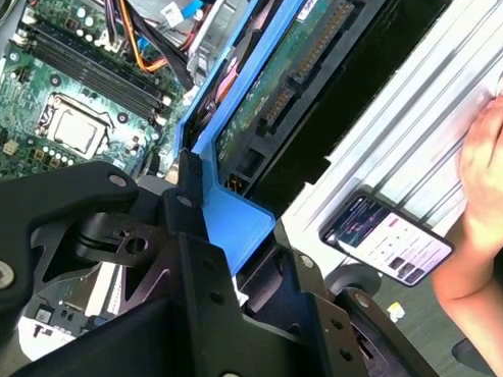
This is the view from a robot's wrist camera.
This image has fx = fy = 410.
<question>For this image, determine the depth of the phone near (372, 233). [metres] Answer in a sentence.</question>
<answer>The phone near (372, 233) has a depth from the camera of 0.490m.</answer>
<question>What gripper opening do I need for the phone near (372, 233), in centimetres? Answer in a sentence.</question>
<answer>The width of the phone near (372, 233) is 7.6cm.</answer>
